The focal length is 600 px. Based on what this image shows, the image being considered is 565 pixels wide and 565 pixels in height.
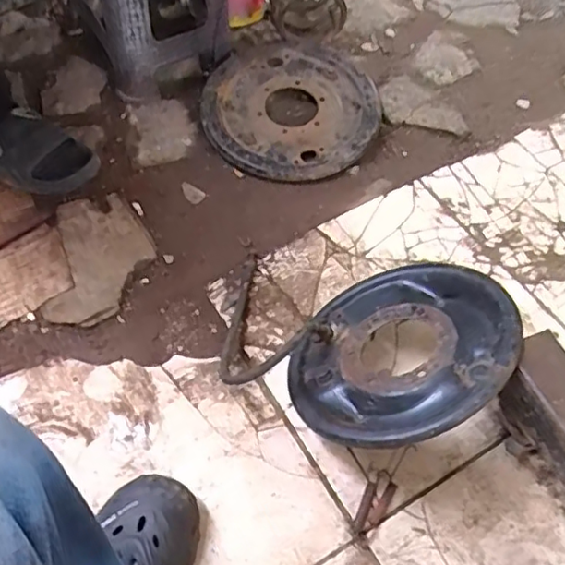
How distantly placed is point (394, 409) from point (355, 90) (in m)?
0.608

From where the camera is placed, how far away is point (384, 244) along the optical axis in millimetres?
913

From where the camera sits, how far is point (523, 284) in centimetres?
87.0

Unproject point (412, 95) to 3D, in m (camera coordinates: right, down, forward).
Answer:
(0.225, -0.325, 1.050)

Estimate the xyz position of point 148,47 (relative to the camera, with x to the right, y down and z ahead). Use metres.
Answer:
(-0.222, -0.389, 0.999)

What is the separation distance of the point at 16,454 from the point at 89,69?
36.26 inches

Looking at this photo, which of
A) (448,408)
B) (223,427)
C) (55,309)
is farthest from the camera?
(55,309)

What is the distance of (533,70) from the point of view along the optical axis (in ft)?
3.667

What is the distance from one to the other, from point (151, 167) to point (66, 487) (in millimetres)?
670

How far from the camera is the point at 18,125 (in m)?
0.913

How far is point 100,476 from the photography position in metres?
0.709

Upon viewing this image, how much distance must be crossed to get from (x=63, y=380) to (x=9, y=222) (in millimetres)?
287

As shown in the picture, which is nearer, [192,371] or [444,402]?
[444,402]

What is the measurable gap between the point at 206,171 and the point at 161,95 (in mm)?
187

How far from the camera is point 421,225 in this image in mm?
929

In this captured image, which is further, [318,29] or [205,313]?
[318,29]

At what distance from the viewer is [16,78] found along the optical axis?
1092 mm

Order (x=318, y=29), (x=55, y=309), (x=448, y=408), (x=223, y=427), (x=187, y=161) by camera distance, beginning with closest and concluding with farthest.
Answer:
(x=448, y=408), (x=223, y=427), (x=55, y=309), (x=187, y=161), (x=318, y=29)

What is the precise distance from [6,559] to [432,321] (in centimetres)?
53.4

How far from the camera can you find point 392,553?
66.9cm

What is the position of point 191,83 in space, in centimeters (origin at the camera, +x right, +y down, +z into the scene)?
(-16.4, -35.8, 108.7)

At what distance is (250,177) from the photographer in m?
0.979

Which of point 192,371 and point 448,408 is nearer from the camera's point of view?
point 448,408
